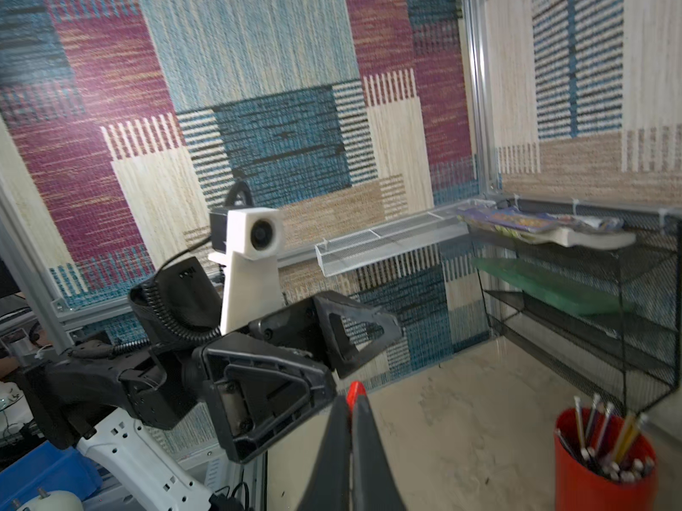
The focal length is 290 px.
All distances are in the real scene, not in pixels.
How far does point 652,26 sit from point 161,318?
2.201ft

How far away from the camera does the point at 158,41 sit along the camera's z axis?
0.552 m

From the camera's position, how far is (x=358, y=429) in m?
0.078

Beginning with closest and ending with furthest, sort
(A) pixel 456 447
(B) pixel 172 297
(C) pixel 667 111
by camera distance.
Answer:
(B) pixel 172 297, (C) pixel 667 111, (A) pixel 456 447

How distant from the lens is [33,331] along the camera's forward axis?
748mm

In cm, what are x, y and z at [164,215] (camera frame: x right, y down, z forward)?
(-36.9, -7.9, 62.0)

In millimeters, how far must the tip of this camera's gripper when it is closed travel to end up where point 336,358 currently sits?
142

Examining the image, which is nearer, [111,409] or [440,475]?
[111,409]

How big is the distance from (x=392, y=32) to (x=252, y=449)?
30.00 inches

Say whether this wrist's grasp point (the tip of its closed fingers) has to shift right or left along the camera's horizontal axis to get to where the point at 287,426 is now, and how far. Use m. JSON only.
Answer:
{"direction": "left", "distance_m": 0.037}

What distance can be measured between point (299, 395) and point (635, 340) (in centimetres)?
66.4

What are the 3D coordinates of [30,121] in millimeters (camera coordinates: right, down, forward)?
(-555, -225, 539)

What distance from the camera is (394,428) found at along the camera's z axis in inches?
25.74

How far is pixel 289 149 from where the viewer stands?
2.118 ft

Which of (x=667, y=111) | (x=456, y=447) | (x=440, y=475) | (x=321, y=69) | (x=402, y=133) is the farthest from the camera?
(x=402, y=133)

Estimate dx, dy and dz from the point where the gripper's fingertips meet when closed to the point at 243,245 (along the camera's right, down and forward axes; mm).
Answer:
(-68, -56, 94)

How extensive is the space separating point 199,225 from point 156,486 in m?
0.428

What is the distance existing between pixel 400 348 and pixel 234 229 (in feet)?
2.412

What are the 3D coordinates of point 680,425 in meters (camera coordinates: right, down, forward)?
(0.594, 0.277, 0.476)

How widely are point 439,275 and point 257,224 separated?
0.698 metres

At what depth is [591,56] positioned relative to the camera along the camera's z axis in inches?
17.72

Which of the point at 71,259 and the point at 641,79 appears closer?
the point at 641,79

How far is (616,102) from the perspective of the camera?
0.435 metres

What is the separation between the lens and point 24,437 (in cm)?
97.2

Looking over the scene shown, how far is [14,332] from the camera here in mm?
728

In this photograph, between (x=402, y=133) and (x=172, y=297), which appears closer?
(x=172, y=297)

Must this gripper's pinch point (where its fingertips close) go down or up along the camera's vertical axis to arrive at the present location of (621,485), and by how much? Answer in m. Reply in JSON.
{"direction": "down", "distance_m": 0.203}
